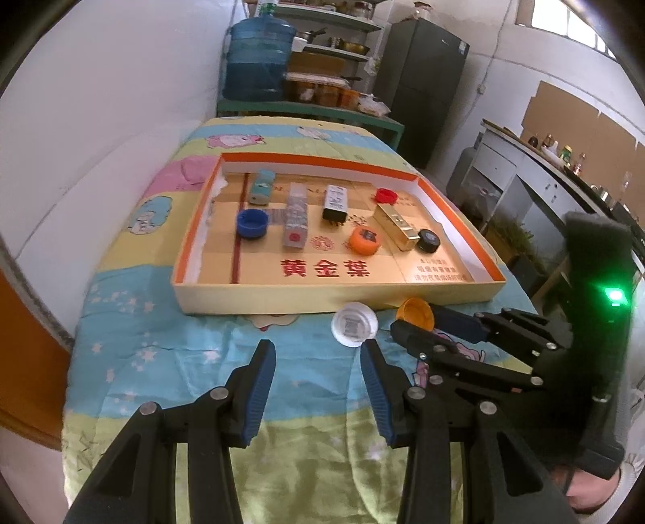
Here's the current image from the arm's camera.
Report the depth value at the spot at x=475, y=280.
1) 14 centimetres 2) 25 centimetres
2
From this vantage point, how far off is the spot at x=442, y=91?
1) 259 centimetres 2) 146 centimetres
2
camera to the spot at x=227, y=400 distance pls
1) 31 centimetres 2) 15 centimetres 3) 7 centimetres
3
